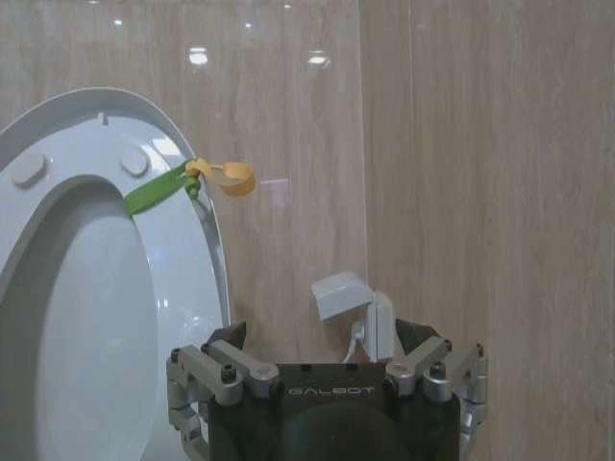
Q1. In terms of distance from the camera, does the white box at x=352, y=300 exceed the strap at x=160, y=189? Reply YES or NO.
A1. YES

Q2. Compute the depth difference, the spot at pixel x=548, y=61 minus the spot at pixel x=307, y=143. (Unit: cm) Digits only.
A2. -46.9

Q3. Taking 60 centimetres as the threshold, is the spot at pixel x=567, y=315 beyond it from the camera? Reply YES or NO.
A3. NO

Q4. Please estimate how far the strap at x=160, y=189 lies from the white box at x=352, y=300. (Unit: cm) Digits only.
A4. 40.1

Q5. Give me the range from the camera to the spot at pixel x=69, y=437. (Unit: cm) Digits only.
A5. 42.8

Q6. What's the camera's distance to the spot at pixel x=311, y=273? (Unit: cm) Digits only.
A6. 77.5

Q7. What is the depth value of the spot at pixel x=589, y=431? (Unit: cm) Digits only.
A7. 26.5

